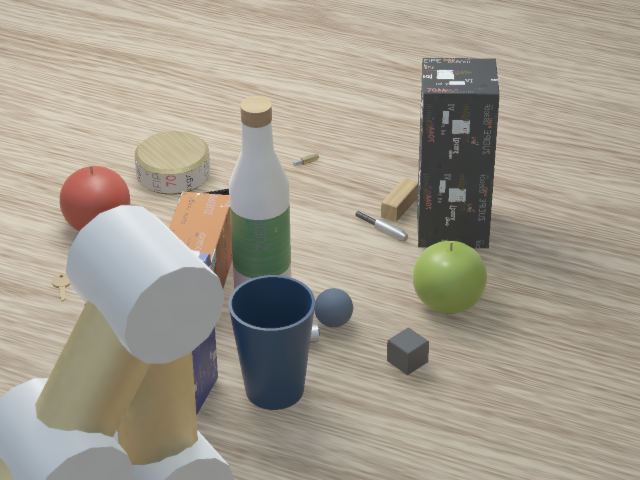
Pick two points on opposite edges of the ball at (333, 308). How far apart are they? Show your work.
Physical size ≈ 3.9 cm
Endpoints: (333, 288), (333, 327)
Size in pixels = 327 - 288 = 39 px
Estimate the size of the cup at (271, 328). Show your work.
Physical size ≈ 12.8 cm
Endpoints: (271, 275), (271, 409)
Size in pixels = 409 - 275 = 134 px
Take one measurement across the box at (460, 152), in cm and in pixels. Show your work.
Physical size ≈ 7.7 cm
Endpoints: (419, 151), (494, 154)
Size in pixels = √((494 - 419)² + (154 - 151)²) = 75 px
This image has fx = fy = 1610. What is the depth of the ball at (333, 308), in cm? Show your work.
Depth = focal length · physical size / size in pixels = 1610 · 3.9 / 39 = 161.0 cm
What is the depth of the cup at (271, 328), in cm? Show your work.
Depth = focal length · physical size / size in pixels = 1610 · 12.8 / 134 = 153.8 cm
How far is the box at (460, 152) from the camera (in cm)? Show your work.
Depth = focal length · physical size / size in pixels = 1610 · 7.7 / 75 = 165.3 cm
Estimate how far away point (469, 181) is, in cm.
168.8
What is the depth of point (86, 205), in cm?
172.0
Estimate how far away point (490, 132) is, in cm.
165.0
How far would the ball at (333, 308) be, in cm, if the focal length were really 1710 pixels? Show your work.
Depth = focal length · physical size / size in pixels = 1710 · 3.9 / 39 = 171.0 cm
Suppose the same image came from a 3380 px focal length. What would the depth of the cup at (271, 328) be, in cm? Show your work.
Depth = focal length · physical size / size in pixels = 3380 · 12.8 / 134 = 322.9 cm
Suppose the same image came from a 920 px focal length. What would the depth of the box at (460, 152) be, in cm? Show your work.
Depth = focal length · physical size / size in pixels = 920 · 7.7 / 75 = 94.5 cm
